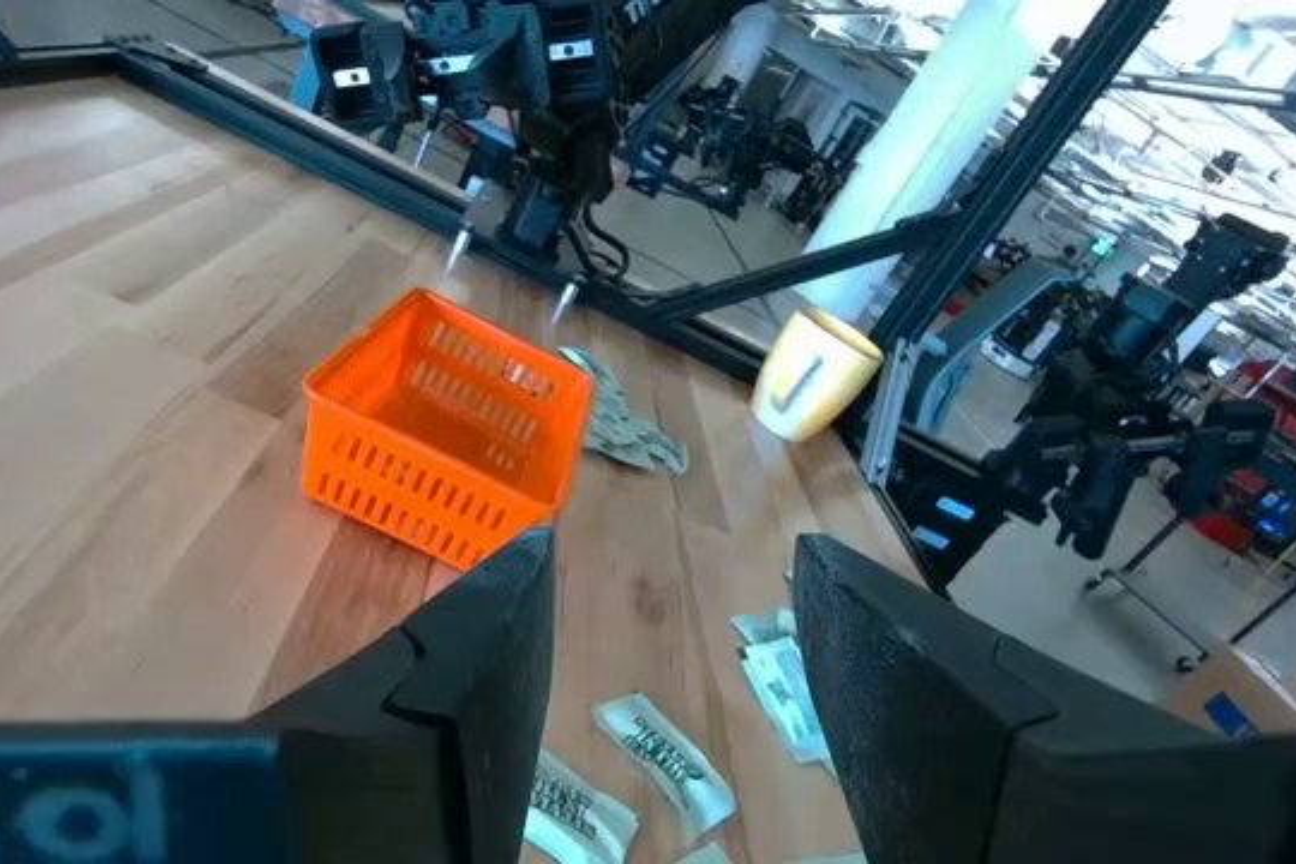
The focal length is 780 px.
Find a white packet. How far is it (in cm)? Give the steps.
Location: (627, 718)
Endpoints: (618, 701), (717, 821)
Size in the image = sqrt((717 - 618)^2 + (821 - 701)^2) = 156 px
Physical size ≈ 6.0 cm
Depth = focal length * physical size / size in the image = 780 * 6.0 / 156 = 30.0 cm
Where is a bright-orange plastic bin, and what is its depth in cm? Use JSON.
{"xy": [447, 418], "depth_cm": 44.0}
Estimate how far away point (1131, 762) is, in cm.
4.7
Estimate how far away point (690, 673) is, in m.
0.363
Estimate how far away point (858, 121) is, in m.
3.644
